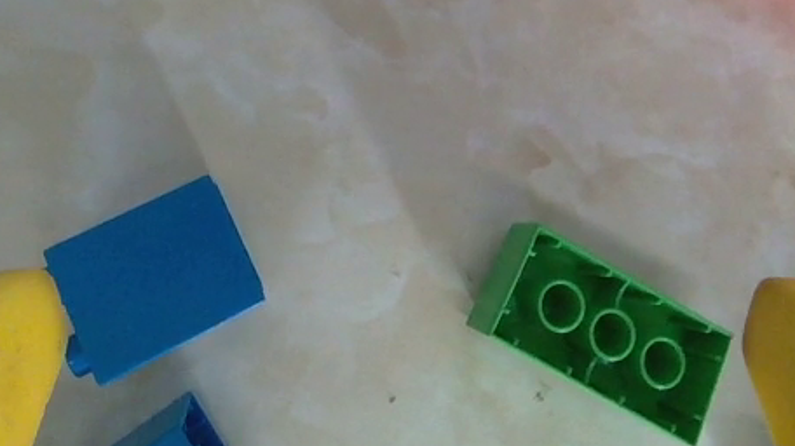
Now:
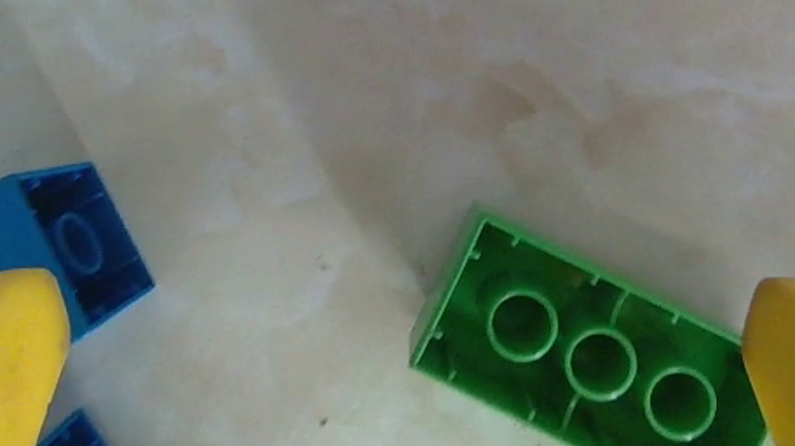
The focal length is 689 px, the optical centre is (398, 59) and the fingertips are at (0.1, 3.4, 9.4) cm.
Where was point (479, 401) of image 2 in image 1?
[535, 362]
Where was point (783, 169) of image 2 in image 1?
[708, 212]
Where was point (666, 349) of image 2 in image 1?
[652, 324]
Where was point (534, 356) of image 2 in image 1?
[569, 328]
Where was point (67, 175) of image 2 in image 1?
[203, 190]
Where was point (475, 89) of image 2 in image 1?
[509, 143]
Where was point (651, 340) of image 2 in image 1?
[642, 318]
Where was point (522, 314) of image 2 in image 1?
[560, 298]
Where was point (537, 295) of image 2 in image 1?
[571, 284]
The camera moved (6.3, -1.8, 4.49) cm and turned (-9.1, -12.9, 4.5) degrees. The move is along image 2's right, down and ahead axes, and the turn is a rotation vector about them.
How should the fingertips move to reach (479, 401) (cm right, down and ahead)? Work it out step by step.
Match in image 1: (535, 362)
Lens distortion: small
Corrected for the turn = (535, 362) rotated by (9.1, 12.9, -4.5) degrees = (714, 238)
Disparity in x = 714 - 479 = 235 px
Pixels from centre = 714 - 398 = 316 px
Depth = (focal length × move right - pixels from centre × move ahead) / disparity = (689 × 6.3 - 316 × 4.49) / 235 = (4340.7 - 1418.84) / 235 = 2921.86 / 235 = 12.4 cm
Right of the camera = (x - centre x) × depth / focal length = (479 - 398) × 12.4 / 689 = 1.5 cm
Down from the camera = (y - centre y) × depth / focal length = (401 - 59) × 12.4 / 689 = 6.2 cm
From the fingertips = (right, down, depth) - fingertips = (1.5, 6.2, 12.4) - (0.1, 3.4, 9.4) = (1.4, 2.8, 3.0) cm
Between the fingers? no
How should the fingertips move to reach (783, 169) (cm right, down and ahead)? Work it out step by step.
Match in image 1: (708, 212)
Lens distortion: small
Corrected for the turn = (708, 212) rotated by (9.1, 12.9, -4.5) degrees = (919, 79)
Disparity in x = 919 - 783 = 136 px
Pixels from centre = 919 - 398 = 521 px
Depth = (focal length × move right - pixels from centre × move ahead) / disparity = (689 × 6.3 - 521 × 4.49) / 136 = (4340.7 - 2339.29) / 136 = 2001.41 / 136 = 14.7 cm
Right of the camera = (x - centre x) × depth / focal length = (783 - 398) × 14.7 / 689 = 8.2 cm
Down from the camera = (y - centre y) × depth / focal length = (169 - 59) × 14.7 / 689 = 2.3 cm
From the fingertips = (right, down, depth) - fingertips = (8.2, 2.3, 14.7) - (0.1, 3.4, 9.4) = (8.1, -1.1, 5.3) cm
Between the fingers? no
